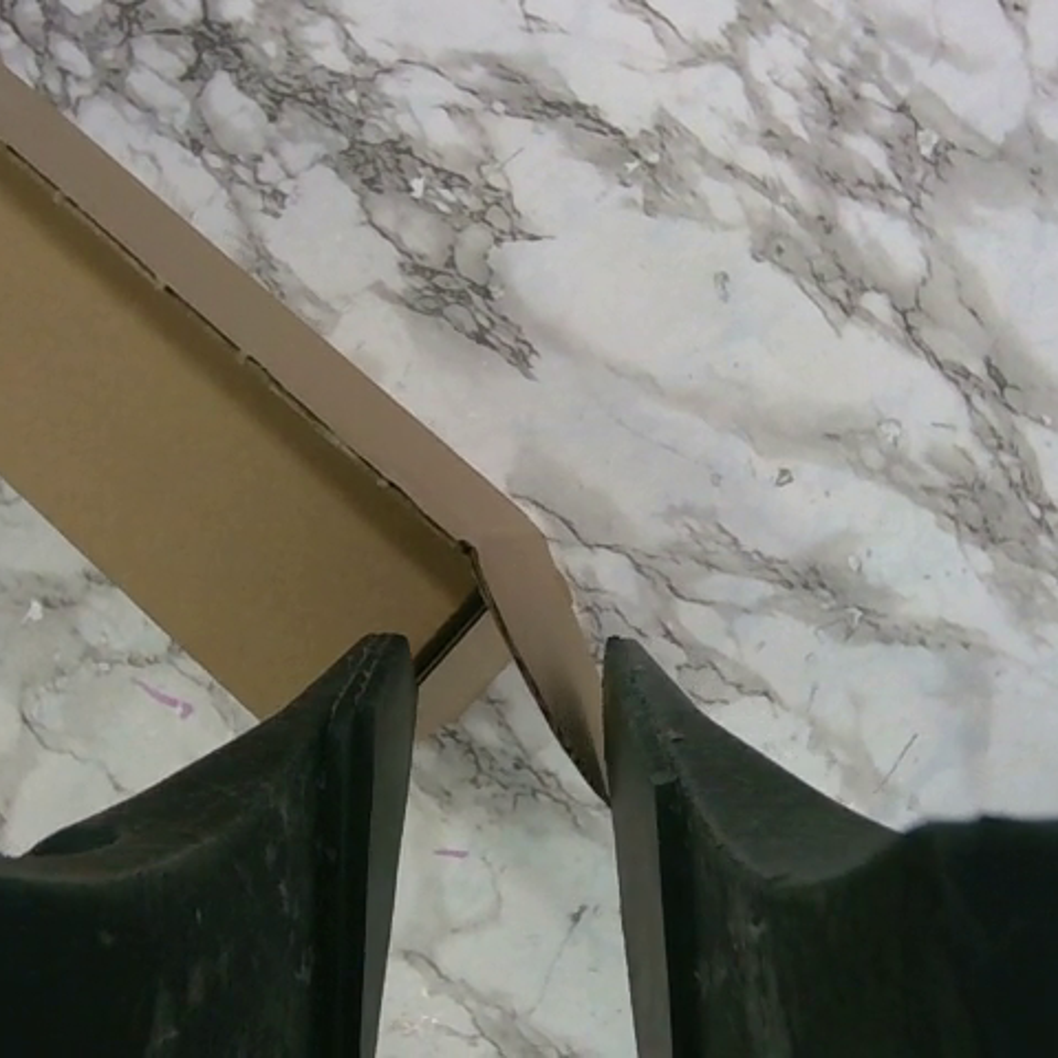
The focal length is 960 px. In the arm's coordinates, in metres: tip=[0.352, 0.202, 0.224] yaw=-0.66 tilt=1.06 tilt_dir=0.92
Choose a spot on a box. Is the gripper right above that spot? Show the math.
Box: pixel (106, 375)
Where the gripper would land: (537, 689)
Offset right in the picture ≈ -0.078 m
Offset up in the picture ≈ 0.055 m
Picture right, in the arm's axes = (cos(yaw), sin(yaw)) = (cos(-0.66), sin(-0.66)) = (0.790, -0.613)
Picture up, in the arm's axes = (-sin(yaw), cos(yaw)) = (0.613, 0.790)
Move = offset right · picture right + offset up · picture up = -0.078 · (0.790, -0.613) + 0.055 · (0.613, 0.790) = (-0.028, 0.091) m
Goal = tip + move = (0.352, 0.202) + (-0.028, 0.091) = (0.324, 0.293) m
Distance to move = √((-0.028)² + 0.091²) = 0.095 m
Lined up (within 0.02 m)? 0.095 ≥ 0.02, so no
